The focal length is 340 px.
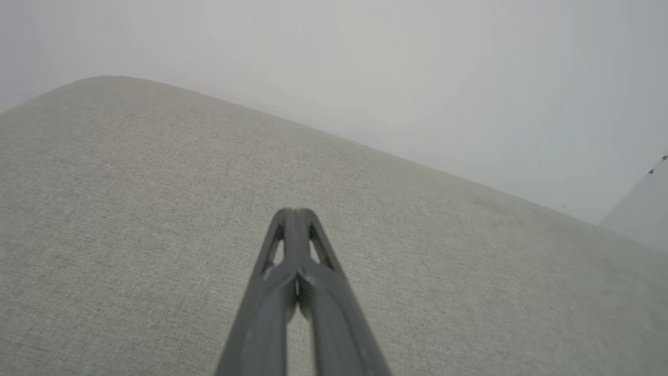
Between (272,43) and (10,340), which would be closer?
(10,340)

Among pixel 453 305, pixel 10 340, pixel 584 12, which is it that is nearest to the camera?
pixel 10 340

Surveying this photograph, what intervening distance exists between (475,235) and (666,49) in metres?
0.563

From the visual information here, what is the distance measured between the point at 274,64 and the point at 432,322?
0.499 m

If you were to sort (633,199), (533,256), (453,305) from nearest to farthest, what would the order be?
(453,305) < (533,256) < (633,199)

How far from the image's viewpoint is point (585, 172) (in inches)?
29.18

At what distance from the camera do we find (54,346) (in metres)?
0.168

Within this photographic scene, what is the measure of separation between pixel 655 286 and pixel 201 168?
21.81 inches

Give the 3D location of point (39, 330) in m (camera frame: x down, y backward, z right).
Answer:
(0.079, -0.170, -0.160)

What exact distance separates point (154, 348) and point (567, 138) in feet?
2.544

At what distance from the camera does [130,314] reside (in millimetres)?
194

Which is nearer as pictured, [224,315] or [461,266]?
[224,315]

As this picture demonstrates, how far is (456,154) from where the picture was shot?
0.711 meters

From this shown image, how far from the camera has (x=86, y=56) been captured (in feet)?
1.911

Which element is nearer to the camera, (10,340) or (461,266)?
(10,340)

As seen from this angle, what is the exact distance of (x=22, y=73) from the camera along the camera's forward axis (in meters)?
0.598

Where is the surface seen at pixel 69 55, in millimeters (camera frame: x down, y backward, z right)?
(-254, -581, -507)

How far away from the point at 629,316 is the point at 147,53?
771 millimetres

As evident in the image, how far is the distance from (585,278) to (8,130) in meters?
0.607

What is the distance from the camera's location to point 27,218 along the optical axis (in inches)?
8.50

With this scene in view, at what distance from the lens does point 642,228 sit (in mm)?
895

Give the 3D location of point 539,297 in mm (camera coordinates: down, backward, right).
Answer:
(99, -333, 185)

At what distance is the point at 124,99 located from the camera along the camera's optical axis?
398mm
